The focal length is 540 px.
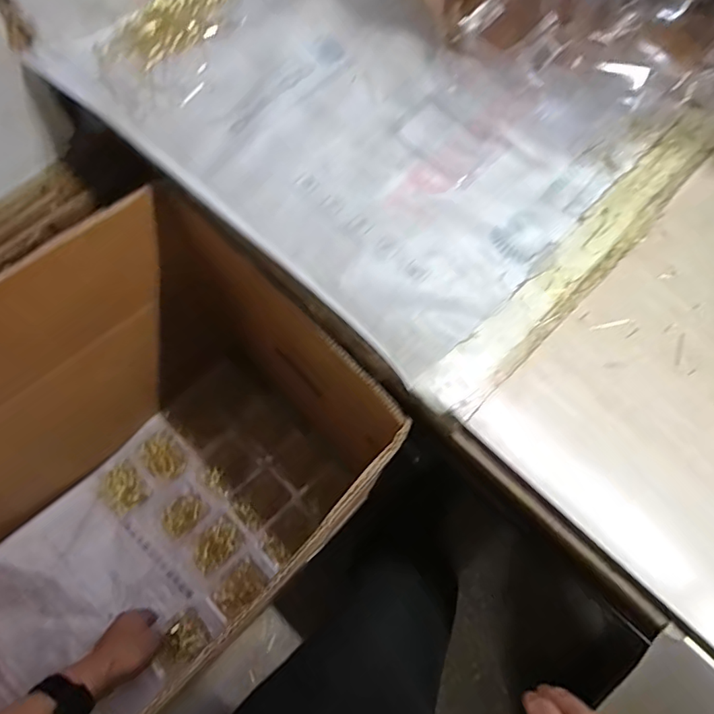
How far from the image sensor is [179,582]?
748 mm

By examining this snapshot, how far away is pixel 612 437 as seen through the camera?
38.9 centimetres

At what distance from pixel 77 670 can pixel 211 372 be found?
0.426 meters

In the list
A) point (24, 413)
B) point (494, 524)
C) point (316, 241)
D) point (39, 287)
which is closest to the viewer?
point (316, 241)

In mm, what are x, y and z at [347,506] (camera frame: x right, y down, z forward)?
(-7, 108, 393)

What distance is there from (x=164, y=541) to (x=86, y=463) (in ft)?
0.519

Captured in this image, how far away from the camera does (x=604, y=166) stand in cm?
47.7

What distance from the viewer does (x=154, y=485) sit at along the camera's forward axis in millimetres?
789

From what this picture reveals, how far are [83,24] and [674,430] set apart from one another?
0.618 meters

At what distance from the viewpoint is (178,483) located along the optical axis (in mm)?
788

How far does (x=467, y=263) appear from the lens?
43.6 cm

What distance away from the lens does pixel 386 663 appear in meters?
0.592

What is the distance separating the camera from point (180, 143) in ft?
1.552

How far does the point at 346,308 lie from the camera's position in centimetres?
42.2

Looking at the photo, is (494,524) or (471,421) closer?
(471,421)

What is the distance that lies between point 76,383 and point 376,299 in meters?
0.415

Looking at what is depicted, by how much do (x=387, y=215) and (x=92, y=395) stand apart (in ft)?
1.480

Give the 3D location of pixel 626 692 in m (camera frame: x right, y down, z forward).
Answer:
(0.232, 0.288, 0.464)

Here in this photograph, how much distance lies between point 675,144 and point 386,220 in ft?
0.907

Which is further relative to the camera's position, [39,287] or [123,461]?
[123,461]

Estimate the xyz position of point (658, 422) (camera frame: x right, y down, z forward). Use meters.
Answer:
(0.220, 0.048, 0.394)

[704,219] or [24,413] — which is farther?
[24,413]

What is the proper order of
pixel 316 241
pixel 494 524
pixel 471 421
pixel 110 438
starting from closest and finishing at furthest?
pixel 471 421 < pixel 316 241 < pixel 110 438 < pixel 494 524
